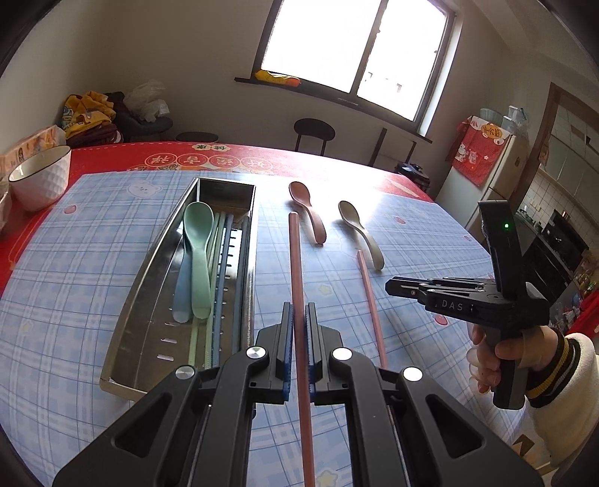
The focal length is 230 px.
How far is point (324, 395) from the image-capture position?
0.218ft

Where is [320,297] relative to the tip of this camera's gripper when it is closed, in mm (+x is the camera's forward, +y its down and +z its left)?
(106, 16, -24)

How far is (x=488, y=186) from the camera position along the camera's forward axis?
128.1 centimetres

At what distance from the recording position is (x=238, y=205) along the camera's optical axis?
1.055 ft

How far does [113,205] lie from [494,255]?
45.1 cm

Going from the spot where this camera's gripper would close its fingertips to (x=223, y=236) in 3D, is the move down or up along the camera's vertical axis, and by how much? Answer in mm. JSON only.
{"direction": "up", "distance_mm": 49}

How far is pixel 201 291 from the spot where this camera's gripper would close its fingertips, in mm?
93

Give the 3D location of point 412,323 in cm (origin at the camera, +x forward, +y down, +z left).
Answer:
(23.8, 8.7, -13.6)

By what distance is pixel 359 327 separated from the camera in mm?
218

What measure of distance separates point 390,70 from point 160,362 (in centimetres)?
195.1

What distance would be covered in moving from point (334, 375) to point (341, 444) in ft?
0.374

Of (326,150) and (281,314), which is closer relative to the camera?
(281,314)

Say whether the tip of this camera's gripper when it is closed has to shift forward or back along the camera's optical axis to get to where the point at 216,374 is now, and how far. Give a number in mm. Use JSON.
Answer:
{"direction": "back", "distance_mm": 57}

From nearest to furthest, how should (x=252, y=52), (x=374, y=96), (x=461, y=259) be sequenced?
(x=461, y=259)
(x=252, y=52)
(x=374, y=96)

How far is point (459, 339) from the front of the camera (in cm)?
23.0

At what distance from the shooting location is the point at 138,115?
725 millimetres

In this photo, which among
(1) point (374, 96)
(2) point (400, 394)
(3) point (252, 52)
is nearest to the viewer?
(2) point (400, 394)

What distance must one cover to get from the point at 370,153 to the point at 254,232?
61.12 inches

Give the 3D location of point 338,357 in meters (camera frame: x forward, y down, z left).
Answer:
(0.077, 0.040, -0.015)

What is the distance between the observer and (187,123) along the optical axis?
101.8 cm

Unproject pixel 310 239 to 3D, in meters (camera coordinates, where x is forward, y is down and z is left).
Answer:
(0.313, -0.013, -0.018)

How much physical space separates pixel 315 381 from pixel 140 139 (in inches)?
45.50

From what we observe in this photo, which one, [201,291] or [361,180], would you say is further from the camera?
[361,180]

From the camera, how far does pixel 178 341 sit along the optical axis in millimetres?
158

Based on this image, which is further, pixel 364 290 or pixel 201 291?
pixel 364 290

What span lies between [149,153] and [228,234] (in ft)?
1.201

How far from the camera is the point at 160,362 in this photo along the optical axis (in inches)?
5.44
